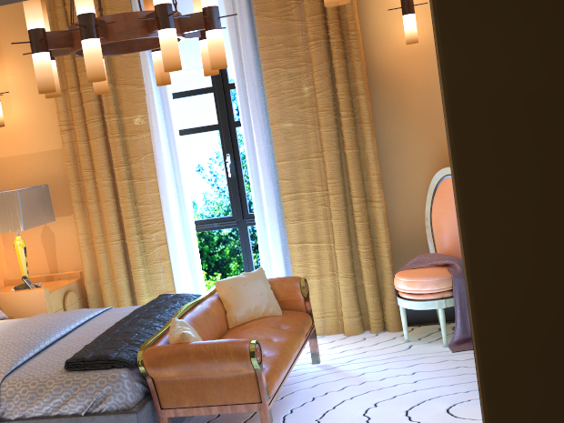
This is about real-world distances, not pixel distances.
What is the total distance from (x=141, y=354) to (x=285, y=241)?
7.49 ft

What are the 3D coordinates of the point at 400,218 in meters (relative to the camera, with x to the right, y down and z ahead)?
(0.88, 0.05, 6.01)

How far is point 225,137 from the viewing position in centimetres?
642

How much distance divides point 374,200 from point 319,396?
165cm

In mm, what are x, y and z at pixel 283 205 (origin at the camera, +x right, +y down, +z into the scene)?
(9, -48, 6043)

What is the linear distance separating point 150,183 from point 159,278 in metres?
0.75

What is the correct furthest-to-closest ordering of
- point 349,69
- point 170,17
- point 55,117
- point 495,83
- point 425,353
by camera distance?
point 55,117
point 349,69
point 425,353
point 170,17
point 495,83

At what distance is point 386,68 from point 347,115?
0.47 meters

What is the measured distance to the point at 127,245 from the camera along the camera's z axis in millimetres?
6228

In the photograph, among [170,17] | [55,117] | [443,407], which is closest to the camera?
[170,17]

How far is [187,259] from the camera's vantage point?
20.7 ft

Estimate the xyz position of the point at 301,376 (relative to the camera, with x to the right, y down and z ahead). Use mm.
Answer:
(124, 1056, 5181)

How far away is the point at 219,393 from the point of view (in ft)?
13.1

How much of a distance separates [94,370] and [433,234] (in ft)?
9.15

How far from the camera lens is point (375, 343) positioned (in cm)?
568

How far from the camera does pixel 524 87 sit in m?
1.14

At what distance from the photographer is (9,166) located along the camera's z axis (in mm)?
6567

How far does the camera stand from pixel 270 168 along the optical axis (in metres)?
6.00

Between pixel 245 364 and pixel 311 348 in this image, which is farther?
pixel 311 348

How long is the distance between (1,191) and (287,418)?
324cm

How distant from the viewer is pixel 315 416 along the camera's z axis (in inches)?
175

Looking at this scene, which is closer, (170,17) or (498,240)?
(498,240)

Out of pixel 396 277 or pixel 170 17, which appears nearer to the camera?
pixel 170 17
